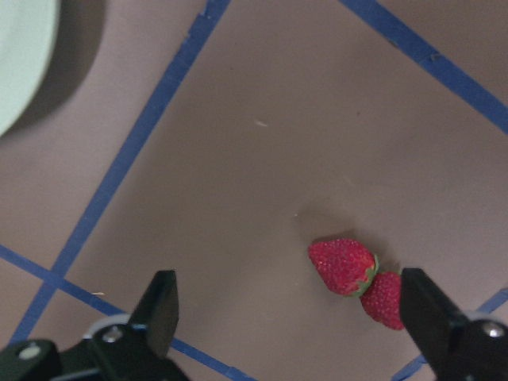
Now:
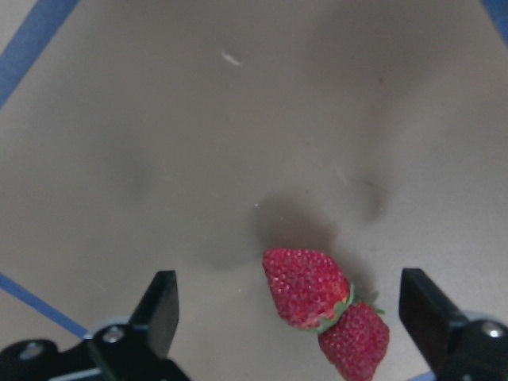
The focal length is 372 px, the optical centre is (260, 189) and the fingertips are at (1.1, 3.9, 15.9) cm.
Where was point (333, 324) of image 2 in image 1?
[369, 286]
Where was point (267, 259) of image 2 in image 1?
[311, 251]
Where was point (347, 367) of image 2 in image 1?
[386, 315]
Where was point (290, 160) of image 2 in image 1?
[311, 178]
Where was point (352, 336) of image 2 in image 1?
[385, 294]
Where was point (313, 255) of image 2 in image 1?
[343, 241]
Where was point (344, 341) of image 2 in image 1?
[380, 299]
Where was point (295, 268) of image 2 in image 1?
[332, 252]
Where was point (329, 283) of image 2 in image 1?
[358, 256]
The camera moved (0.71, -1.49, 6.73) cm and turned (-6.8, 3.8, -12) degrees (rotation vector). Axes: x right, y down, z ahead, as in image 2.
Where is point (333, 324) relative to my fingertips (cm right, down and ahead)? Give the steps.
In image 1: (369, 286)
Lens distortion: small
With the camera's turn undone = (369, 286) rotated by (6.8, -3.8, 12) degrees = (323, 256)
Shift in y = 256 - 324 = -68 px
Pixels from centre = 256 - 189 = 67 px
Depth = (focal length * move down - pixels from centre * move ahead) / shift = (372 * (-1.49) - 67 * 6.73) / (-68) = (-554.28 - 450.91) / (-68) = -1005.19 / (-68) = 14.8 cm
Right of the camera = (x - centre x) * depth / focal length = (333 - 260) * 14.8 / 372 = 2.9 cm
Down from the camera = (y - centre y) * depth / focal length = (324 - 189) * 14.8 / 372 = 5.4 cm
Offset = (right, down, depth) - fingertips = (2.9, 5.4, 14.8) - (1.1, 3.9, 15.9) = (1.8, 1.5, -1.1) cm
Between the fingers? maybe
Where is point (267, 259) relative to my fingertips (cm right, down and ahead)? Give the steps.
In image 1: (311, 251)
Lens distortion: small
With the camera's turn undone = (311, 251) rotated by (6.8, -3.8, 12) degrees = (277, 213)
Shift in y = 213 - 259 = -46 px
Pixels from centre = 213 - 189 = 24 px
Depth = (focal length * move down - pixels from centre * move ahead) / shift = (372 * (-1.49) - 24 * 6.73) / (-46) = (-554.28 - 161.52) / (-46) = -715.8 / (-46) = 15.6 cm
Right of the camera = (x - centre x) * depth / focal length = (267 - 260) * 15.6 / 372 = 0.3 cm
Down from the camera = (y - centre y) * depth / focal length = (259 - 189) * 15.6 / 372 = 2.9 cm
Offset = (right, down, depth) - fingertips = (0.3, 2.9, 15.6) - (1.1, 3.9, 15.9) = (-0.8, -1.0, -0.3) cm
Between the fingers? yes
